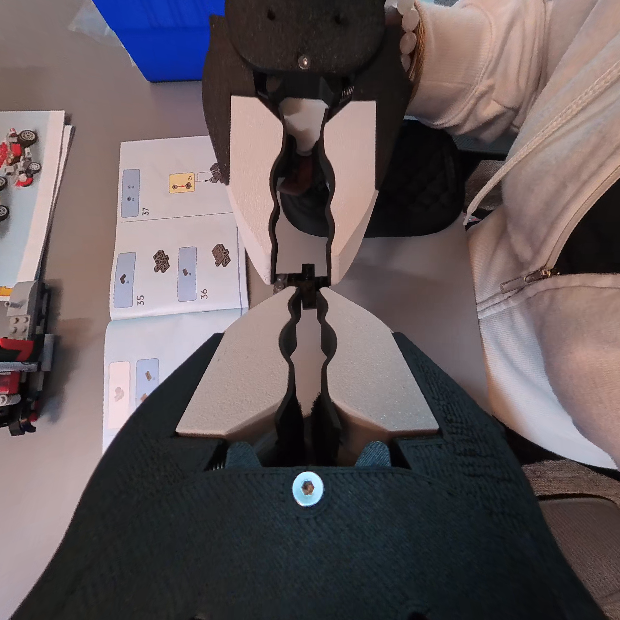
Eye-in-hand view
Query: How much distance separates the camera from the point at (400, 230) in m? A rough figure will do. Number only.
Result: 0.25
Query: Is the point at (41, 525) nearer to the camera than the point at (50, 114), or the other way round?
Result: point at (41, 525)
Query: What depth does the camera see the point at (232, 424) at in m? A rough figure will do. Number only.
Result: 0.06
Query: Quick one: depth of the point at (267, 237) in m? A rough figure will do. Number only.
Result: 0.14
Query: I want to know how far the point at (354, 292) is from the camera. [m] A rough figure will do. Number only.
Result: 0.25
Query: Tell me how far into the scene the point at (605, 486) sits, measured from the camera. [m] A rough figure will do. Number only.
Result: 0.80
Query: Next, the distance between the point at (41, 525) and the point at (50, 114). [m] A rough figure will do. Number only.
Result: 0.39
